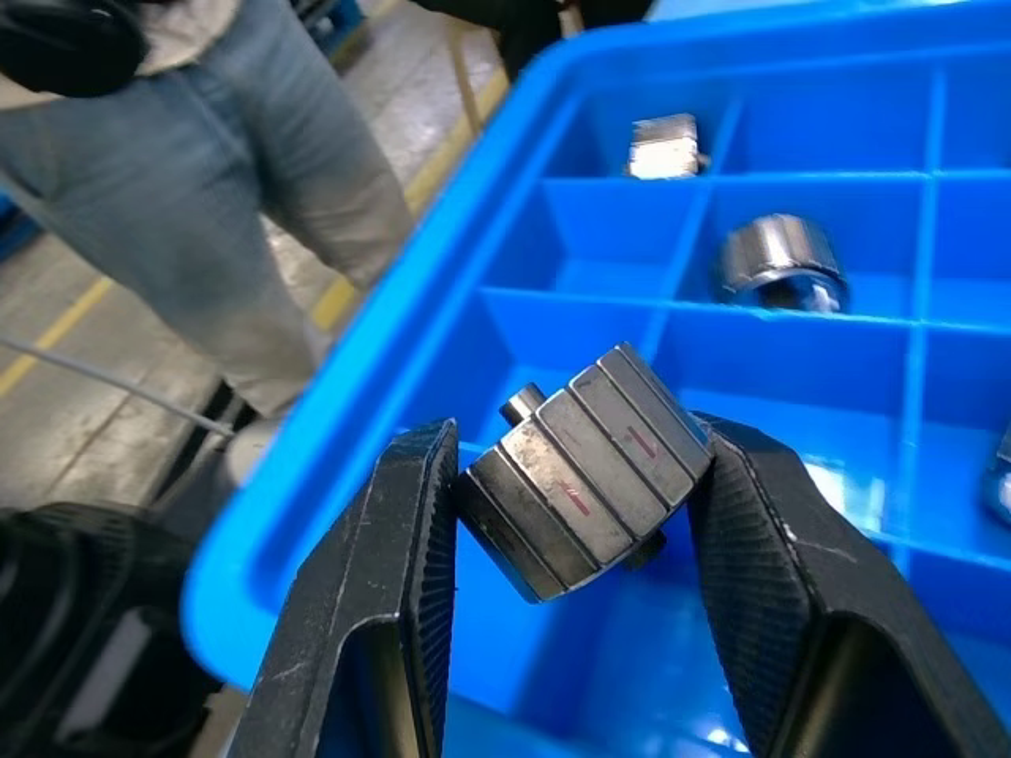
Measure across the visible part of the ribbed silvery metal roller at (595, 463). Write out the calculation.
Physical size ≈ 3.4 cm
Opposite edges: (495, 556), (670, 395)
Apparent size = √((670 − 495)² + (556 − 395)²) = 238 px
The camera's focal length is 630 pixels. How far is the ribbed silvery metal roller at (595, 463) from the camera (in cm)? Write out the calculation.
Distance = focal length × physical size / apparent size = 630 × 3.4 / 238 = 9.0 cm
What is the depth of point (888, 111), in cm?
16.6
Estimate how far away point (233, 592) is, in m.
0.121
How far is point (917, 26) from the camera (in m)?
0.153
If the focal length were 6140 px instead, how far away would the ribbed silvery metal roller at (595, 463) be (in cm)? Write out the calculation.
Distance = focal length × physical size / apparent size = 6140 × 3.4 / 238 = 87.7 cm
